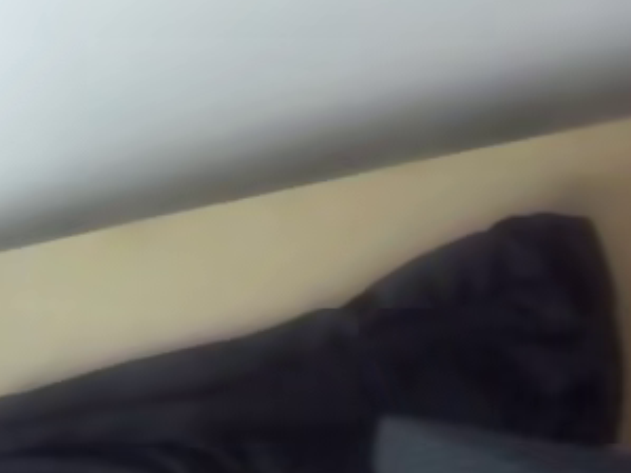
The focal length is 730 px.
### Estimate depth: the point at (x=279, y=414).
about 36.5 cm

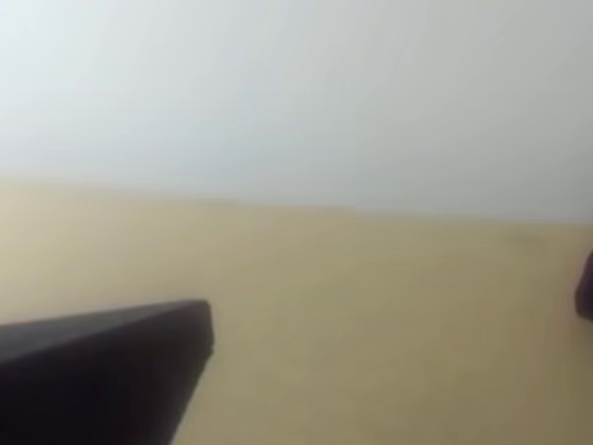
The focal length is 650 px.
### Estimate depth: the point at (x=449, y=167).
about 67.2 cm

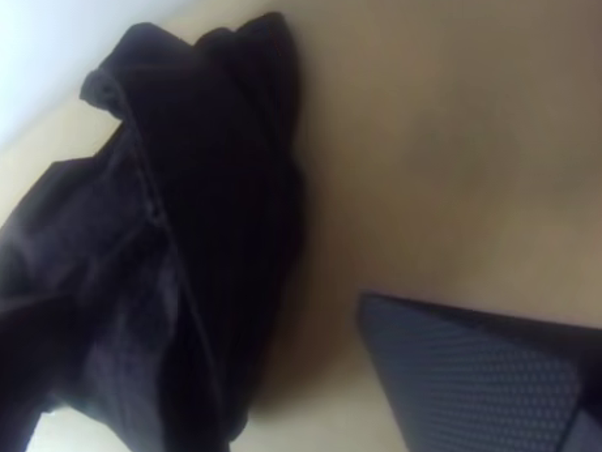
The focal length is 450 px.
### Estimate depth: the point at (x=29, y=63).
about 48.7 cm

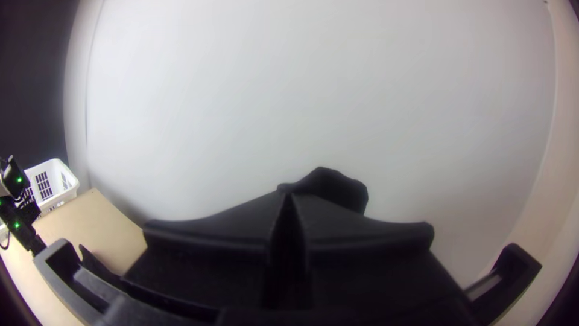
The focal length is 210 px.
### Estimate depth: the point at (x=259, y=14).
about 39.0 cm

